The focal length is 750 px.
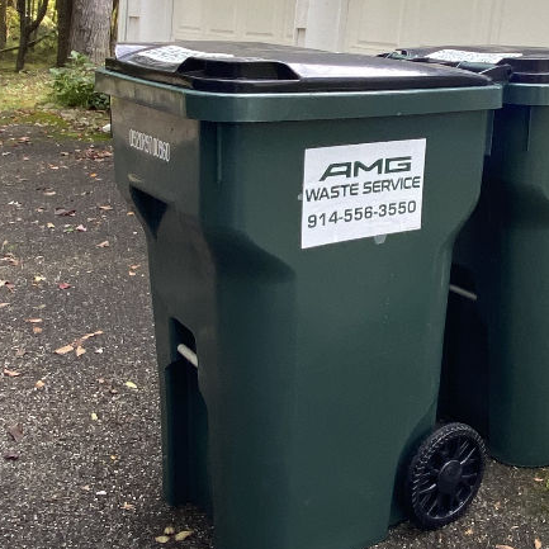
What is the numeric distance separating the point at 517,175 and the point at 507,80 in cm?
32

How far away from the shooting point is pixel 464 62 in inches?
96.6

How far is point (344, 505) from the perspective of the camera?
2354 mm

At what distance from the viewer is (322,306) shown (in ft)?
6.82

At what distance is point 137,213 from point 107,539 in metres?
1.07

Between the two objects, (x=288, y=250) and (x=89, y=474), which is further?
(x=89, y=474)

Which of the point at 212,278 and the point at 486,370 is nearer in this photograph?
the point at 212,278

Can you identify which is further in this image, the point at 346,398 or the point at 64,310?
the point at 64,310

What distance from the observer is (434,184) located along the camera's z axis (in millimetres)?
2198

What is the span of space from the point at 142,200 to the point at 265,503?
974 millimetres

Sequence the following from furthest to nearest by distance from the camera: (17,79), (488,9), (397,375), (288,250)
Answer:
(17,79) > (488,9) > (397,375) > (288,250)

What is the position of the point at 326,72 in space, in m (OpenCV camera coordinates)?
(0.13, -0.52, 1.91)

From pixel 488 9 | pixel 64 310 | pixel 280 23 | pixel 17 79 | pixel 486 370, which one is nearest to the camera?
pixel 486 370

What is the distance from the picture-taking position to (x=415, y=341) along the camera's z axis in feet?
7.64

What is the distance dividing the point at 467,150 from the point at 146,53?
101 centimetres

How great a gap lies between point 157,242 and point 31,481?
1.10 meters

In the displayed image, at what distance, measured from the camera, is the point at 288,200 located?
1925 mm

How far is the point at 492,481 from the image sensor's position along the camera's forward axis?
9.35 feet

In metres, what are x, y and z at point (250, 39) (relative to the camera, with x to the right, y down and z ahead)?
(-0.26, -2.50, 7.95)

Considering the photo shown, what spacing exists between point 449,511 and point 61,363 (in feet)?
6.71

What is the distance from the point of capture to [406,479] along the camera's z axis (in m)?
2.44

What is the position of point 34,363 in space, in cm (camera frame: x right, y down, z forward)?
(-116, 43, 373)

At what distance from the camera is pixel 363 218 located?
2081mm
